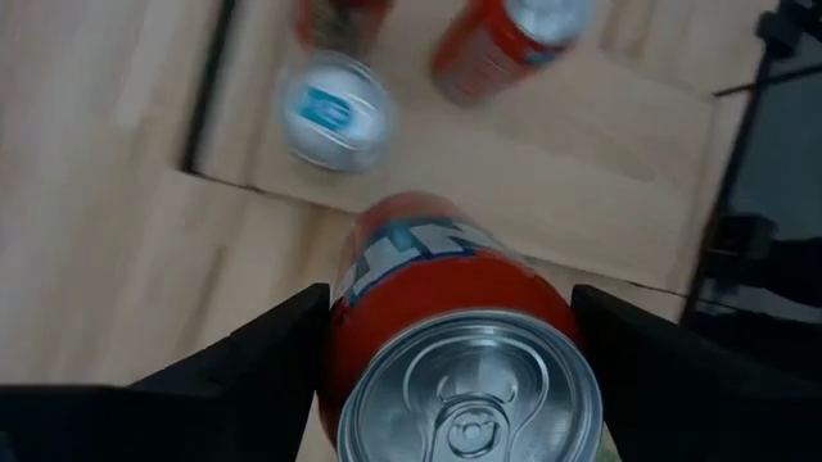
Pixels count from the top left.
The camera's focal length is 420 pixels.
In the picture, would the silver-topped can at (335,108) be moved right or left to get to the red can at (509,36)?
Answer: right
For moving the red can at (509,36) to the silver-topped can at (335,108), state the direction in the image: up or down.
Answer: down
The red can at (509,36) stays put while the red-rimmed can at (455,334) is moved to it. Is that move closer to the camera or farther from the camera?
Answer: farther
